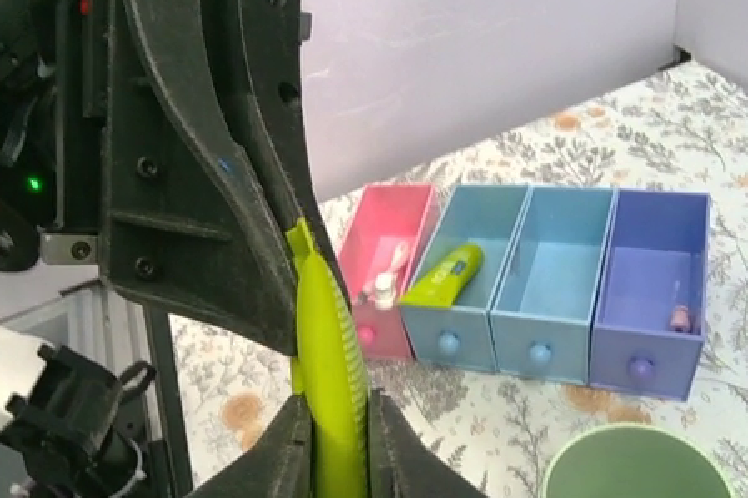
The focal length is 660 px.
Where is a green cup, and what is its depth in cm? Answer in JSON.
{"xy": [623, 472], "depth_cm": 35.7}
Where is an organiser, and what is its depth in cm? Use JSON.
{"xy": [545, 293], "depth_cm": 60.3}
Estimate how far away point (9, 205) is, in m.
0.28
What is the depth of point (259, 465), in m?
0.10
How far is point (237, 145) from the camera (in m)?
0.17
